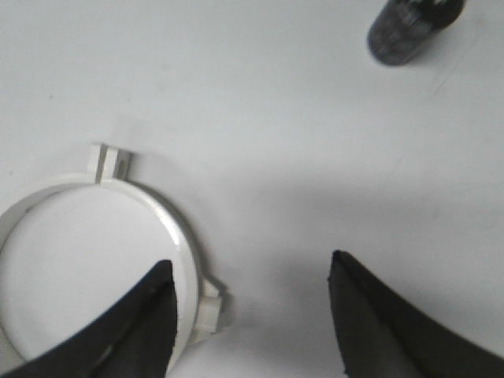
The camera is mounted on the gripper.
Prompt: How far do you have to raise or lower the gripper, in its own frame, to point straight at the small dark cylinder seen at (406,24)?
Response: 75mm up

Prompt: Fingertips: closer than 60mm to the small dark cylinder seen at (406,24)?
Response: no

